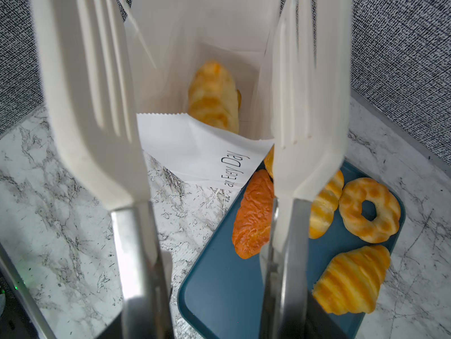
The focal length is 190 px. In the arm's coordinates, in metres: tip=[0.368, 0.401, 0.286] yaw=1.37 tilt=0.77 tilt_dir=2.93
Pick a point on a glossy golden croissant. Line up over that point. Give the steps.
Glossy golden croissant: pixel (346, 290)
Going straight down, the gripper lands at: (221, 237)
Error right in the picture: about 0.190 m
Error up in the picture: about -0.070 m
Picture right, in the arm's axes = (cos(yaw), sin(yaw)) = (cos(1.37), sin(1.37)) = (0.199, 0.980)
Picture up, in the arm's axes = (-sin(yaw), cos(yaw)) = (-0.980, 0.199)
Move = error right * picture right + error up * picture up = 0.190 * (0.199, 0.980) + (-0.070) * (-0.980, 0.199) = (0.106, 0.172) m
Target = tip + move = (0.368, 0.401) + (0.106, 0.172) = (0.474, 0.573) m
Length of the move = sqrt(0.106^2 + 0.172^2) = 0.202 m
Lined up before the move (within 0.02 m)? 0.202 >= 0.02, so no
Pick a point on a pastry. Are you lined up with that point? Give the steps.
Pastry: pixel (360, 189)
Going straight down, the gripper lands at: (221, 237)
Error right in the picture: about 0.251 m
Error up in the picture: about 0.076 m
Picture right, in the arm's axes = (cos(yaw), sin(yaw)) = (cos(1.37), sin(1.37)) = (0.199, 0.980)
Picture up, in the arm's axes = (-sin(yaw), cos(yaw)) = (-0.980, 0.199)
Move = error right * picture right + error up * picture up = 0.251 * (0.199, 0.980) + 0.076 * (-0.980, 0.199) = (-0.025, 0.261) m
Target = tip + move = (0.368, 0.401) + (-0.025, 0.261) = (0.343, 0.662) m
Length of the move = sqrt((-0.025)^2 + 0.261^2) = 0.262 m
Lined up (within 0.02 m)? 0.262 >= 0.02, so no
